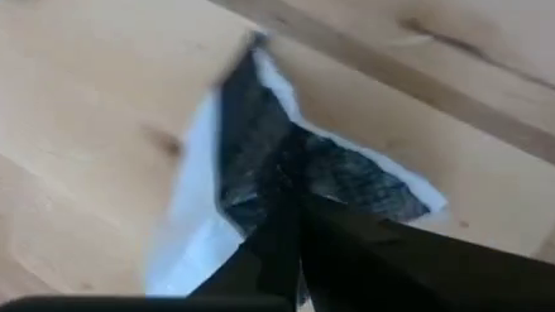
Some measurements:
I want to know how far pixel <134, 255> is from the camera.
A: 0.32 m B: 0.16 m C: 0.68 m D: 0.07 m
B

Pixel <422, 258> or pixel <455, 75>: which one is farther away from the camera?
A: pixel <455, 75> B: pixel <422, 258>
A

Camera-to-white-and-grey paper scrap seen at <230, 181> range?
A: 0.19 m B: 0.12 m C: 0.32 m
B

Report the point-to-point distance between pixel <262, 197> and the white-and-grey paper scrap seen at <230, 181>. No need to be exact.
0.01 m.

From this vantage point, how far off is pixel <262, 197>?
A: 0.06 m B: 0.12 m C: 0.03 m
B

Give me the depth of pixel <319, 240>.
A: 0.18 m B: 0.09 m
B

